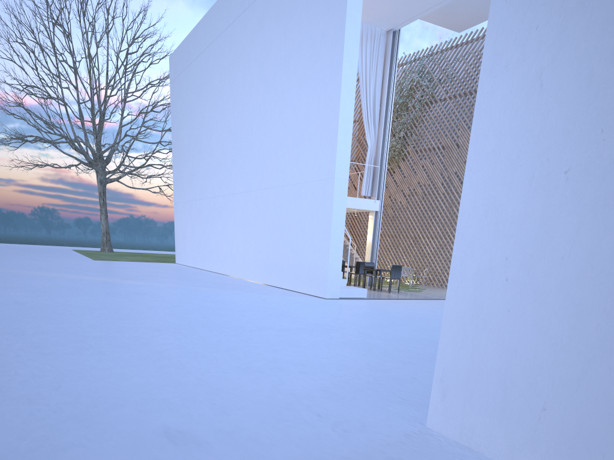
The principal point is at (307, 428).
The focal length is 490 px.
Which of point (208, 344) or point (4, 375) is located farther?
point (208, 344)

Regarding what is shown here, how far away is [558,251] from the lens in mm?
1353

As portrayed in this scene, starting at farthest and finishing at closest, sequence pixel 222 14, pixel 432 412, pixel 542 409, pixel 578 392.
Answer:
1. pixel 222 14
2. pixel 432 412
3. pixel 542 409
4. pixel 578 392

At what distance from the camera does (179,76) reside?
34.3 ft

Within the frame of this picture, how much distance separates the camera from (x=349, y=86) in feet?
18.1

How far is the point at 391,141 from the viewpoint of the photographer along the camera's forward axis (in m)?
10.0

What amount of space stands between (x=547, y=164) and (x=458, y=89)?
916cm

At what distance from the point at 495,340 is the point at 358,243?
10531 mm

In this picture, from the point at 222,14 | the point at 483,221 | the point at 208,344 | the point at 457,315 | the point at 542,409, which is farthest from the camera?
the point at 222,14

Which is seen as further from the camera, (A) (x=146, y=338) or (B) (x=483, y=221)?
(A) (x=146, y=338)

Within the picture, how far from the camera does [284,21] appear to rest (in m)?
6.38

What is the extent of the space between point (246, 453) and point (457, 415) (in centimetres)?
76

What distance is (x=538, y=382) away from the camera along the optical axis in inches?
57.3

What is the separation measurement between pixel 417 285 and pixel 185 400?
8608 mm

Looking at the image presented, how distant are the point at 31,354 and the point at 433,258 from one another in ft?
28.1

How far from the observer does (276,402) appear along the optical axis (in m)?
2.09

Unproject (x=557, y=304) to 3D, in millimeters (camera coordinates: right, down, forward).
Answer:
(698, -344, 1373)

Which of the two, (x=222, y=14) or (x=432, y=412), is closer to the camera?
(x=432, y=412)

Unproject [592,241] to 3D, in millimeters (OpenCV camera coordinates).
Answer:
(735, -482, 1269)

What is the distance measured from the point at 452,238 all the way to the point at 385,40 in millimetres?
3281

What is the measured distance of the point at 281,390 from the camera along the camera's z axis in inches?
88.8

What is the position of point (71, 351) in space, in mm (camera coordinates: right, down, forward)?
(-1312, -429, 2751)

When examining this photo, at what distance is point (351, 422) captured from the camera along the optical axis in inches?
74.9
